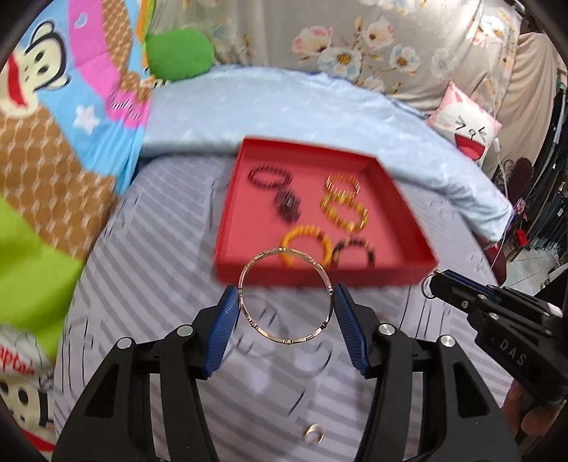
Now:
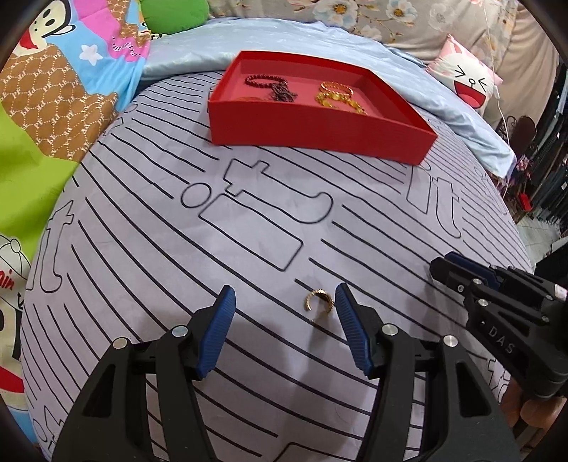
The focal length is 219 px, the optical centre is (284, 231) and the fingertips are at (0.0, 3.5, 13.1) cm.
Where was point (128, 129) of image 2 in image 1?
[131, 234]
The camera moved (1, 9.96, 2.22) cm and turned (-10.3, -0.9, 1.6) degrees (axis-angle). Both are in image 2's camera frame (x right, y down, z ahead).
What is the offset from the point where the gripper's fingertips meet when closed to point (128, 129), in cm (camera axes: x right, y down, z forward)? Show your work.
Same point in image 1: (131, 234)
Lens distortion: too large to triangulate
Depth ≈ 20.3 cm
Right of the camera ≈ -19.7 cm
Down from the camera ≈ -12.9 cm
From the fingertips = (right, down, depth) - fingertips = (-19.7, -12.9, 20.3) - (0.0, 3.5, 13.1) = (-19.7, -16.4, 7.2) cm
Is that point where the fingertips would close? no
